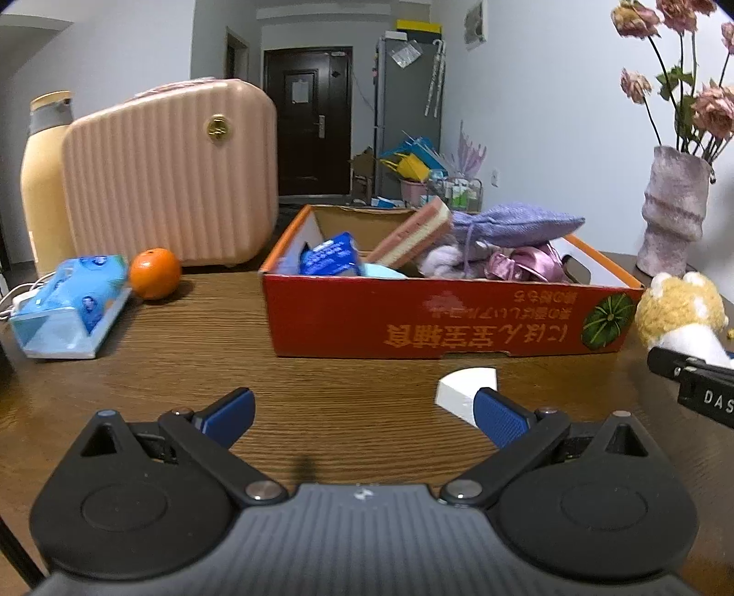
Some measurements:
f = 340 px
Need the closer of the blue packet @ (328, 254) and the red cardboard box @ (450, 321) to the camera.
It's the red cardboard box.
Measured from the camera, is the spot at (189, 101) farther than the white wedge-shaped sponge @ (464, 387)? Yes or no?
yes
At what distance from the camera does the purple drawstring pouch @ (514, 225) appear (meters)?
About 0.292 meters.
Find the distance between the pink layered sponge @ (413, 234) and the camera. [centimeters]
35.7 centimeters from the camera.
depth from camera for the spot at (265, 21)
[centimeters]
I'd estimate 317.7 centimeters.
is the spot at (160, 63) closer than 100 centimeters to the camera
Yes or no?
no
